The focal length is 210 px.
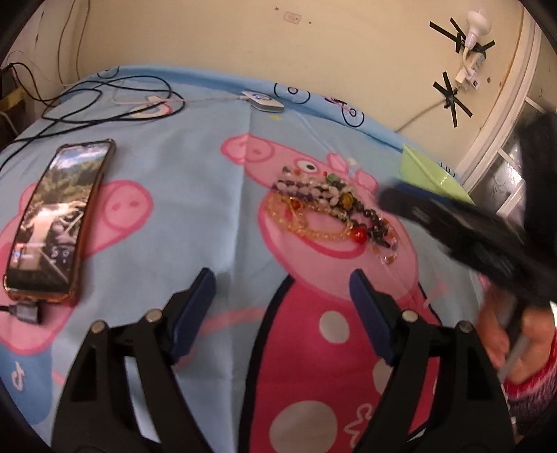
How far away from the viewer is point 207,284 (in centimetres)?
10.0

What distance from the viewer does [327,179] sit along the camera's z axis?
23.8 centimetres

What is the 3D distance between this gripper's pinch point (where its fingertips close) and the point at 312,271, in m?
0.03

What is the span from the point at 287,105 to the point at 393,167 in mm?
251

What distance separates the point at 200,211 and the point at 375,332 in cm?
13.4

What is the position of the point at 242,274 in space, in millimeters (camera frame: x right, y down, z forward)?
(-24, 33, 128)

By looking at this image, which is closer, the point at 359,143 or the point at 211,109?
the point at 211,109

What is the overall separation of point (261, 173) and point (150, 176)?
10.5 cm

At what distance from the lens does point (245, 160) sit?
21.2cm

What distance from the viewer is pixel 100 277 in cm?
8.9

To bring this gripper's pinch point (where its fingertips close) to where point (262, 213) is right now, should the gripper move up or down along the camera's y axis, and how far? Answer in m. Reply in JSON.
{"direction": "up", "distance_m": 0.041}

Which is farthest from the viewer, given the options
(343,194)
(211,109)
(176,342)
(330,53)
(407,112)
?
(407,112)

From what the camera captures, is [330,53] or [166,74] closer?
[166,74]

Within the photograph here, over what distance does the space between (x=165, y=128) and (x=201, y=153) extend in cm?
7.3

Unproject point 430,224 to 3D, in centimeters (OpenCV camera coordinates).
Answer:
(8.6, 0.2, 10.3)

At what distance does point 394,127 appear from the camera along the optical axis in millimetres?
499

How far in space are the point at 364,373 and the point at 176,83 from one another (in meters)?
0.52

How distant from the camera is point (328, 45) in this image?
13.57 inches

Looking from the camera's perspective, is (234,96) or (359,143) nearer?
(234,96)

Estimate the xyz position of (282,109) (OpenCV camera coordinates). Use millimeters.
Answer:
(2, -213, 373)

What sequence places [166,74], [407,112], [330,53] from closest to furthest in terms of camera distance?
[166,74] → [330,53] → [407,112]

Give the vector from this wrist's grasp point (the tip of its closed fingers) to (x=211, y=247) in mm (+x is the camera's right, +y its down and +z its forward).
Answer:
(-44, -18, 1)

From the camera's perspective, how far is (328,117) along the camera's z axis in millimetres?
434

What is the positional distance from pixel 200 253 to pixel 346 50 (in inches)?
19.75

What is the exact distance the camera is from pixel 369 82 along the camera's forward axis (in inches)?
16.15

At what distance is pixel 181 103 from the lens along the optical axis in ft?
0.91

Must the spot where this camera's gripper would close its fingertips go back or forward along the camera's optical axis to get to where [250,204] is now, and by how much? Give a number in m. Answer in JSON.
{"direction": "forward", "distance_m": 0.041}
